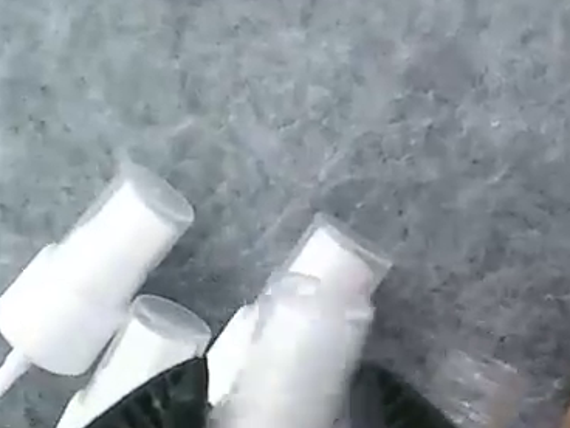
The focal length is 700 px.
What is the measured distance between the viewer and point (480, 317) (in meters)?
0.147

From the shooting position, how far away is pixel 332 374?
0.120 meters

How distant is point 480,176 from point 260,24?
0.184ft

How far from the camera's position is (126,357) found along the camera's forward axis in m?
0.155

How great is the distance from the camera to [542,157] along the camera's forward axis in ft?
0.472

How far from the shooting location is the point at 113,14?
0.515 ft

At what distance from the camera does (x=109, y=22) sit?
15.7 cm

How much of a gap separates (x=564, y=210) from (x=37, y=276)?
113 mm

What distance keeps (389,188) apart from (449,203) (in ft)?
0.043

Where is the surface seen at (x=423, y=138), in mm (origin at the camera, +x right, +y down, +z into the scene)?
(29, -16, 148)

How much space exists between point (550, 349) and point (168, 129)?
95mm

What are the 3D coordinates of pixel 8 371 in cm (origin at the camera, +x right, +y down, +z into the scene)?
(-6.4, 3.7, 16.0)

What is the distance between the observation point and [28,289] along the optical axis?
0.152 metres

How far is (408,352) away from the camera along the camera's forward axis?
0.491ft

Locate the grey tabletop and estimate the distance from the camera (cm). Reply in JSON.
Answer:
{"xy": [10, 37], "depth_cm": 16.1}

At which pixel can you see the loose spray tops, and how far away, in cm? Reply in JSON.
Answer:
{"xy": [92, 276], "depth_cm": 15.0}
